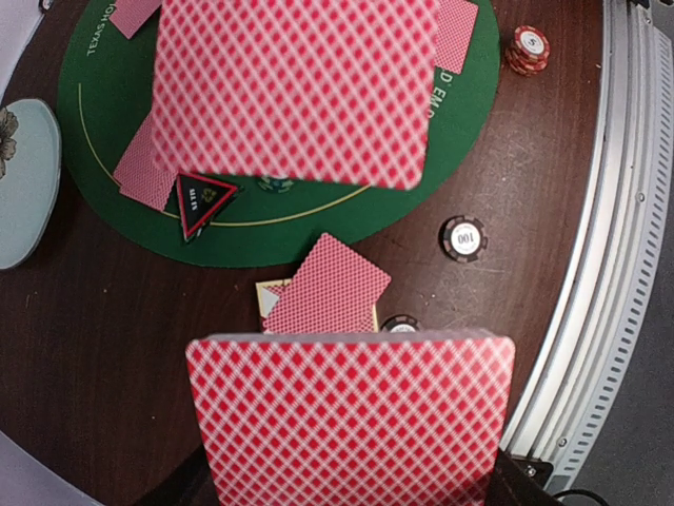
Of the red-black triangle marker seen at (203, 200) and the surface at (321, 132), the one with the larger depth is the red-black triangle marker seen at (203, 200).
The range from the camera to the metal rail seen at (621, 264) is 29.1 cm.
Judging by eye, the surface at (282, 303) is 27.0 cm from the camera.
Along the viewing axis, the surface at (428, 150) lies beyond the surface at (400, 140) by 22.6 cm.
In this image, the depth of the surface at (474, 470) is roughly 6.5 cm.
